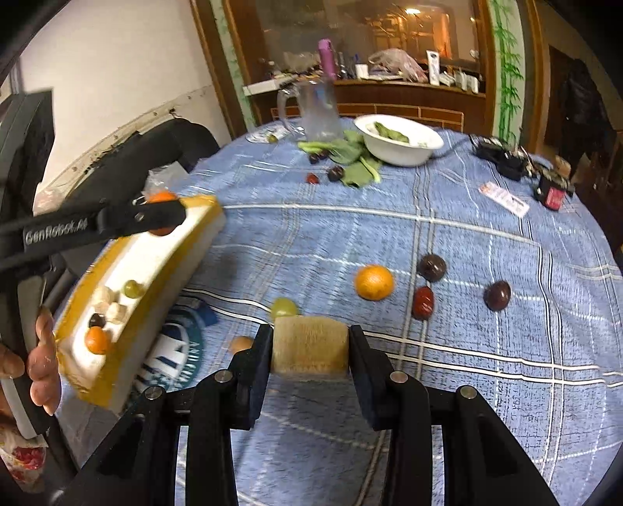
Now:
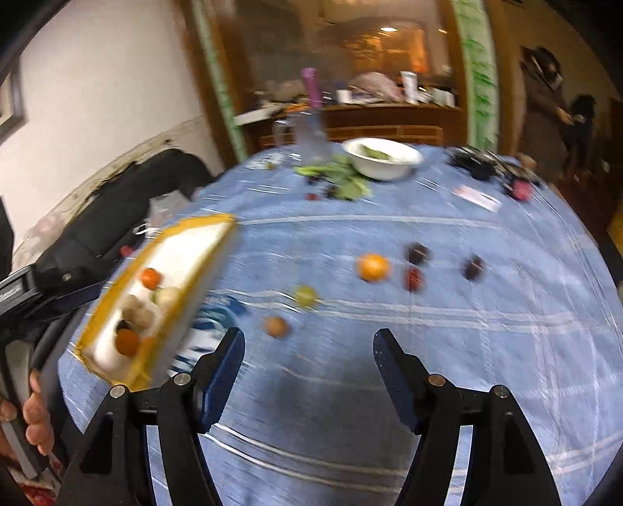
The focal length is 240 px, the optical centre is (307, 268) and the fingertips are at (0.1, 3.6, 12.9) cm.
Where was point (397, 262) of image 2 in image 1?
[403, 274]
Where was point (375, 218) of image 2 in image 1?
[384, 213]
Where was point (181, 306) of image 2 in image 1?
[151, 305]
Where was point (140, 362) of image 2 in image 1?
[110, 367]
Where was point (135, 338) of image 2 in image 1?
[106, 338]
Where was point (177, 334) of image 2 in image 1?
[146, 339]
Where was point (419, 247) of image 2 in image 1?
[432, 256]
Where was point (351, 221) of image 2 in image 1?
[354, 213]
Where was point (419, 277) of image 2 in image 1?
[428, 298]
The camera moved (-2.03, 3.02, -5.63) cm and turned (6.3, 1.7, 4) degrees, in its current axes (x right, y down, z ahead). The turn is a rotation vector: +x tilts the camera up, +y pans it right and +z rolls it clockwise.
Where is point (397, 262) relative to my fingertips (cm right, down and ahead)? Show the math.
In image 1: (403, 274)
Lens distortion: small
Without the rotation = (403, 274) rotated by (-6.3, -1.7, -4) degrees = (397, 294)
Disparity in y = 294 - 262 = 32 px
Pixels from centre = 294 - 268 = 26 px
Depth = (focal length · move down - pixels from centre · move ahead) / disparity = (240 · 3.02 - 26 · (-5.63)) / 32 = (724.8 - (-146.38)) / 32 = 871.18 / 32 = 27.2 cm
Right of the camera ≈ 10.7 cm
Down from the camera ≈ -0.8 cm
Offset = (right, down, depth) - fingertips = (10.7, -0.8, 27.2) - (0.1, 3.6, 12.9) = (10.6, -4.4, 14.3) cm
Between the fingers? no
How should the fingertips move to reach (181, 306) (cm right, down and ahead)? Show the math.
In image 1: (151, 305)
Lens distortion: too large to triangulate
Depth ≈ 23.5 cm
Right of the camera ≈ -13.9 cm
Down from the camera ≈ 4.1 cm
Offset = (right, down, depth) - fingertips = (-13.9, 4.1, 23.5) - (0.1, 3.6, 12.9) = (-14.0, 0.5, 10.6) cm
Between the fingers? no
